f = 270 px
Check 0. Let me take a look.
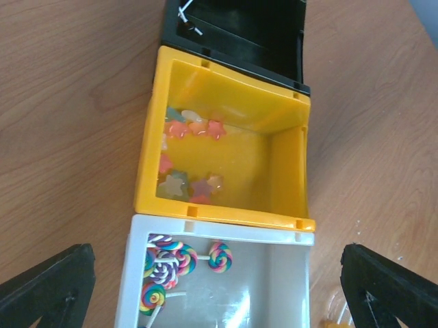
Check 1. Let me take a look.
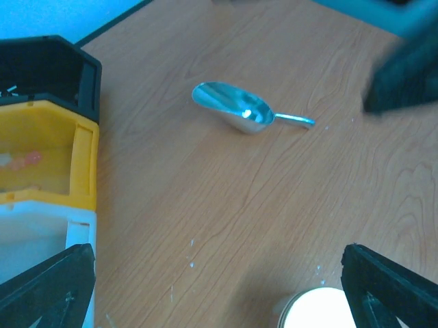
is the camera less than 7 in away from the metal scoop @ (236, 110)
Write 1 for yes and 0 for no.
0
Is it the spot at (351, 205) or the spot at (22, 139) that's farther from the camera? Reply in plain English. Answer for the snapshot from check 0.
That's the spot at (351, 205).
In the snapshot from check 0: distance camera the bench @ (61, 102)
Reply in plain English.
It's roughly 9 in from the lens.
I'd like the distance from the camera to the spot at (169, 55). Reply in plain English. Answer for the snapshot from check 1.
About 18 in from the camera.
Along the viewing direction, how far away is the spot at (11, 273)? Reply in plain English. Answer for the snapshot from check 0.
I'd estimate 7 in.
